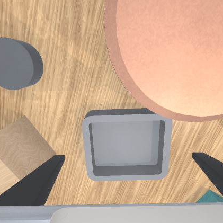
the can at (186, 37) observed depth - 2.0 inches.
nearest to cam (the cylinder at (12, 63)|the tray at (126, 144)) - The cylinder.
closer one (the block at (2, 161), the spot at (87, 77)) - The block at (2, 161).
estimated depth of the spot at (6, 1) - 5.6 inches.
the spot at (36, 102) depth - 6.7 inches.
